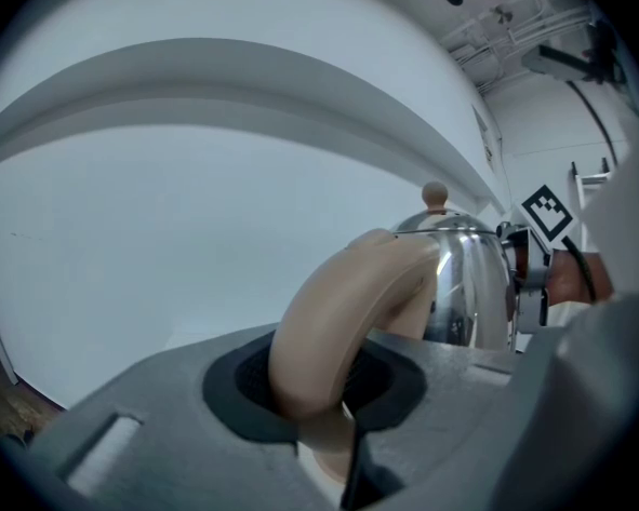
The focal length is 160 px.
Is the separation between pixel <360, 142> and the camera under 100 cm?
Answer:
Yep
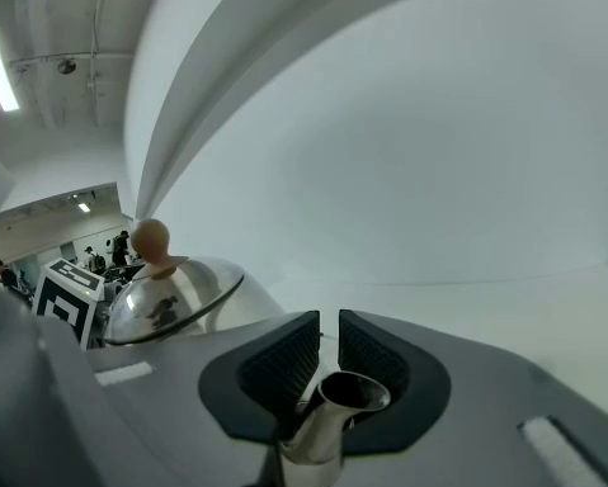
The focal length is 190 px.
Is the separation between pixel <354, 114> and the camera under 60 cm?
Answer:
Yep
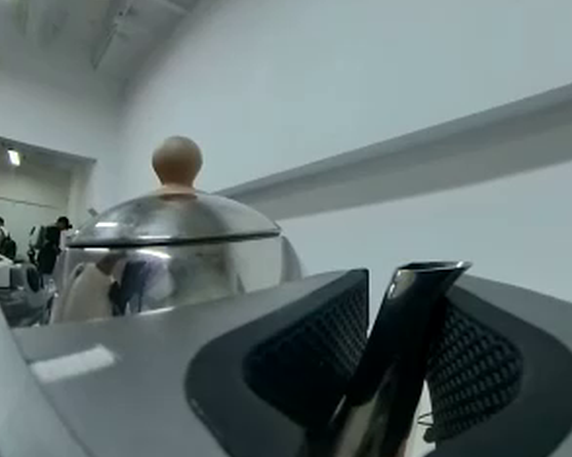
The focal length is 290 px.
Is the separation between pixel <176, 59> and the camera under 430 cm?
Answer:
Yep
